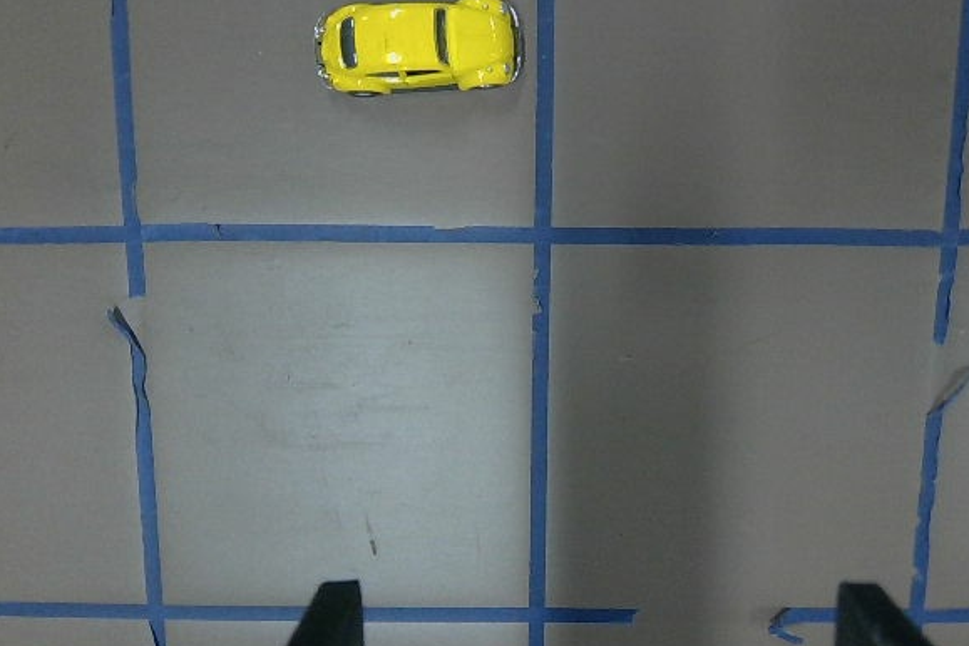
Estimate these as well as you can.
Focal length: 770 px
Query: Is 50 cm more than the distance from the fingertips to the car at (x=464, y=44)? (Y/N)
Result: Y
